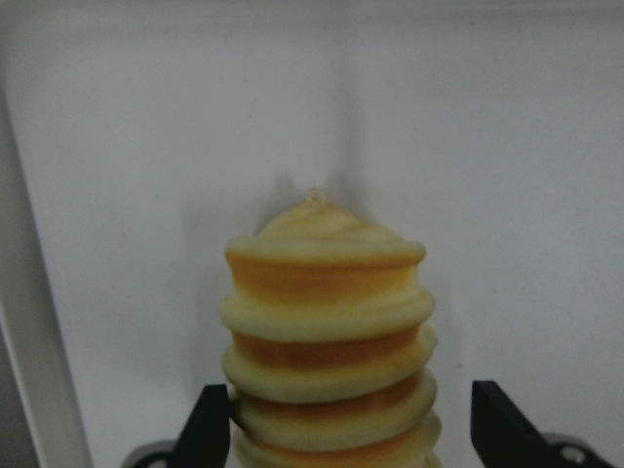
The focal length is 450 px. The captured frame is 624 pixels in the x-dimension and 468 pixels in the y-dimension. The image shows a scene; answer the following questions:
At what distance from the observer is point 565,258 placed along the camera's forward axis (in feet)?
0.529

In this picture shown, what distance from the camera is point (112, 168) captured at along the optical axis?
0.460ft

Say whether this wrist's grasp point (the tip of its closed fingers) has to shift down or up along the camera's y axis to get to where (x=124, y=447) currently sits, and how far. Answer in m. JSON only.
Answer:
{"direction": "down", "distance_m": 0.022}

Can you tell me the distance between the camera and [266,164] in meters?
0.144

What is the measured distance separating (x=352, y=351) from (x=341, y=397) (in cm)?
1.2

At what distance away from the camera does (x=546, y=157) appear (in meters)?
0.151

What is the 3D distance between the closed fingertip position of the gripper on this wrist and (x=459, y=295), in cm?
5.4

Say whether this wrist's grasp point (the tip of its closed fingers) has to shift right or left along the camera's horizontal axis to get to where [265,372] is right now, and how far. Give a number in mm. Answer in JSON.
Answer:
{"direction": "left", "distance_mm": 24}

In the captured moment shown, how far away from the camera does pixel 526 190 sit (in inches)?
6.04

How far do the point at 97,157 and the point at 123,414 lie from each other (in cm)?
9.3

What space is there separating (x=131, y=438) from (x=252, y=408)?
7.4cm

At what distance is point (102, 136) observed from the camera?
137mm

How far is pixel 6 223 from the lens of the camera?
139 millimetres

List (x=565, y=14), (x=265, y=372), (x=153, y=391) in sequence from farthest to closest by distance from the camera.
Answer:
(x=153, y=391) > (x=565, y=14) > (x=265, y=372)

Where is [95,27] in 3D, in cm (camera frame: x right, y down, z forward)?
(-6.2, -5.9, 12.8)

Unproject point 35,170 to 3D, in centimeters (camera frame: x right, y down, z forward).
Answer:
(-8.5, -2.0, 13.8)

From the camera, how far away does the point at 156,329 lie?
157mm

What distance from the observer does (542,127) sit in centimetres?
14.8

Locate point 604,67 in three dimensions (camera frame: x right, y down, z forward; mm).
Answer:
(93, -53, 144)

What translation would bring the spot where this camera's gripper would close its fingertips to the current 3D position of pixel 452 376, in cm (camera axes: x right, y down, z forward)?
(4.1, -0.4, 1.1)

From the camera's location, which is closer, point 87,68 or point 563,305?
point 87,68

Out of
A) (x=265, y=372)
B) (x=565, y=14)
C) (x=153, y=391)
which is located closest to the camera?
(x=265, y=372)

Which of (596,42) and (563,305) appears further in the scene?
(563,305)

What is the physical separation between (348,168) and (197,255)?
0.189 ft

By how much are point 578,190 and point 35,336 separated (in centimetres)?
18.9

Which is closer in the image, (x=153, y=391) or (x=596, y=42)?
(x=596, y=42)
